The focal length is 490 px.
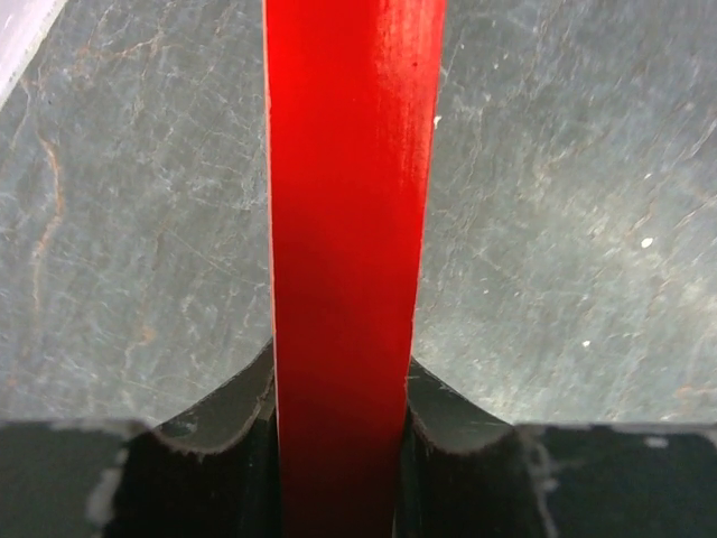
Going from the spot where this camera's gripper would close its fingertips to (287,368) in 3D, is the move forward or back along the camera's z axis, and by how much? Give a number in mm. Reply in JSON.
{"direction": "back", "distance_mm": 68}

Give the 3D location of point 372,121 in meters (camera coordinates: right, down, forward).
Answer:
(0.002, -0.021, 0.069)

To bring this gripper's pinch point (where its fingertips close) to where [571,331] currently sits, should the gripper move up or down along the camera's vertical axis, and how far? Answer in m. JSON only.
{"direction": "down", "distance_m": 0.035}

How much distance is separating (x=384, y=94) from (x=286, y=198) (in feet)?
0.067

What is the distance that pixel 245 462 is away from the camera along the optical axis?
8.2 cm

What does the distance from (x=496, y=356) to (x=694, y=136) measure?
0.787 feet

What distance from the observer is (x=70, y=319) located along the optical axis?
19.75 inches

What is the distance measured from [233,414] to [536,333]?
0.397m

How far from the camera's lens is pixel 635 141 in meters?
0.402

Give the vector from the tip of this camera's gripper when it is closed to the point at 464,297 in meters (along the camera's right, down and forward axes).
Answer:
(0.101, 0.007, 0.289)

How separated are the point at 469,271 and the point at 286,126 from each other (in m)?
0.383

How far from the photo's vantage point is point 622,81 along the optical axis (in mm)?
397

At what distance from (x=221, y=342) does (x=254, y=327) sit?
39 mm

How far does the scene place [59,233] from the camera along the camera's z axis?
0.490 meters

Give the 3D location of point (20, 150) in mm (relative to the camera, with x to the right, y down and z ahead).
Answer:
(-348, -122, 485)

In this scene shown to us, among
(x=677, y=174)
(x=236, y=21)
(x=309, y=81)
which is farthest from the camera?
(x=236, y=21)

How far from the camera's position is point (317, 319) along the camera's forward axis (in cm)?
8.0

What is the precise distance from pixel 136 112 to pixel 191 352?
0.241 meters

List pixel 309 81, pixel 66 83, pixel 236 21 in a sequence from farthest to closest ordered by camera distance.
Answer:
1. pixel 66 83
2. pixel 236 21
3. pixel 309 81

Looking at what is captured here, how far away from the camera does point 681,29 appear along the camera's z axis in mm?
387

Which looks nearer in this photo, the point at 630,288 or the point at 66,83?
the point at 630,288

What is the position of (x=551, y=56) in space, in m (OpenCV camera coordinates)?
(0.159, -0.175, 0.403)

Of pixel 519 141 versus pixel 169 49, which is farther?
pixel 169 49

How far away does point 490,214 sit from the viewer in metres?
0.426

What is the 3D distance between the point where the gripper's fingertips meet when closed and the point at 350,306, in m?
0.071

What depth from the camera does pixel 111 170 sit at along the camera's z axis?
47.3 centimetres

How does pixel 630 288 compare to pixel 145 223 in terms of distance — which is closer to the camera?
pixel 630 288
